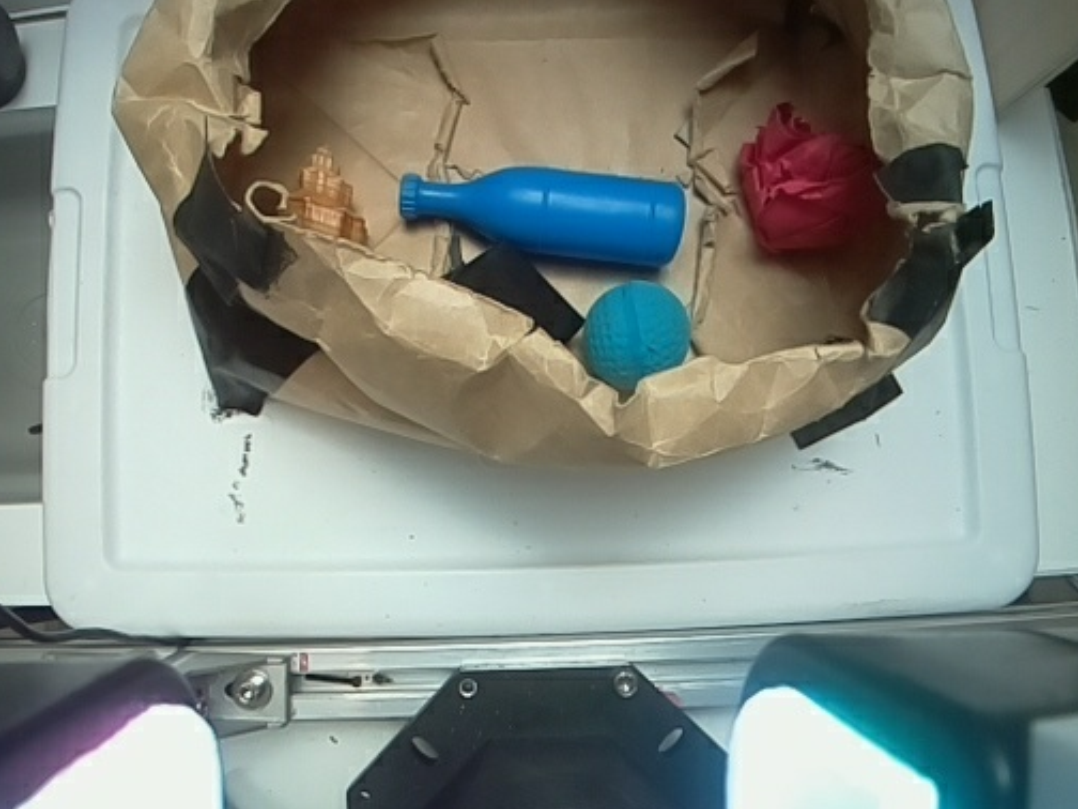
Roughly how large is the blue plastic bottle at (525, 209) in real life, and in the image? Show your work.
Real size ≈ 11.0 cm
Edges: (401, 195), (682, 227)
Size in the image = sqrt((682 - 401)^2 + (227 - 195)^2) = 283 px
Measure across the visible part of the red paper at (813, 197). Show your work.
Real size ≈ 4.9 cm
Edges: (801, 118), (822, 247)
Size in the image = sqrt((822 - 801)^2 + (247 - 118)^2) = 131 px
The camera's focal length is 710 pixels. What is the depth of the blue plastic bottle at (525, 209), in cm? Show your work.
Depth = focal length * real size / size in the image = 710 * 11.0 / 283 = 27.6 cm
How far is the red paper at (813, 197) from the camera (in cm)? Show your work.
Depth = focal length * real size / size in the image = 710 * 4.9 / 131 = 26.6 cm
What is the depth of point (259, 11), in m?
0.215
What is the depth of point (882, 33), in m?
0.196
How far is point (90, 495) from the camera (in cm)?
28.3
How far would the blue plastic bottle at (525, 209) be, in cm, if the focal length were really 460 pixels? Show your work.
Depth = focal length * real size / size in the image = 460 * 11.0 / 283 = 17.9 cm
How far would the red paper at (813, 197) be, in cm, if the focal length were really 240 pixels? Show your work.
Depth = focal length * real size / size in the image = 240 * 4.9 / 131 = 9.0 cm
